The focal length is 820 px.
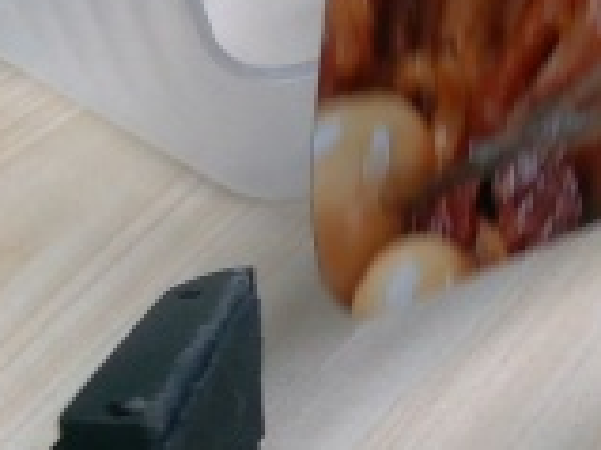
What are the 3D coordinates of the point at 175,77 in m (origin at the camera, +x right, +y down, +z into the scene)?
(-0.025, -0.030, 0.179)

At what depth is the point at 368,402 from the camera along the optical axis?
0.176m

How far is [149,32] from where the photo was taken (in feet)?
0.559

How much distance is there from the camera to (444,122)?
0.132m

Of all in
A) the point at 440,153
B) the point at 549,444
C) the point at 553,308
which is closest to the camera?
the point at 440,153

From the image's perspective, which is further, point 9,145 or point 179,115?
point 9,145

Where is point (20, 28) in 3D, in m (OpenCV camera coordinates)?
(-0.066, -0.047, 0.215)

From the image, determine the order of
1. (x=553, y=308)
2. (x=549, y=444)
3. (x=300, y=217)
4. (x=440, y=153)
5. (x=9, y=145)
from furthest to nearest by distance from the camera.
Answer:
(x=9, y=145) → (x=300, y=217) → (x=553, y=308) → (x=549, y=444) → (x=440, y=153)

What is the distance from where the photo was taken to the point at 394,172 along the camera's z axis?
0.135m

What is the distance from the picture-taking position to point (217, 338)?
8.5 centimetres

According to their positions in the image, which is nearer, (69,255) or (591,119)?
(591,119)

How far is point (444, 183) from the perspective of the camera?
0.140 m

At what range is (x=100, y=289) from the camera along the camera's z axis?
0.653ft

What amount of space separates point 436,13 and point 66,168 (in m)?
0.131

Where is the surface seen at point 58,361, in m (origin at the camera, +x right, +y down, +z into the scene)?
(-0.052, 0.030, 0.188)

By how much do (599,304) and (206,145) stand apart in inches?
3.92

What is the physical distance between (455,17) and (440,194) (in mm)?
33

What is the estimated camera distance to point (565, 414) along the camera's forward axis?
0.559 ft

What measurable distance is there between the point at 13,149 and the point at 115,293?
5.5 cm

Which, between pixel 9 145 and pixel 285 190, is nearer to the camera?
pixel 285 190

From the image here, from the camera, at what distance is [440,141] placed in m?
0.134

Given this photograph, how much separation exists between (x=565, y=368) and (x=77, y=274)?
0.115m
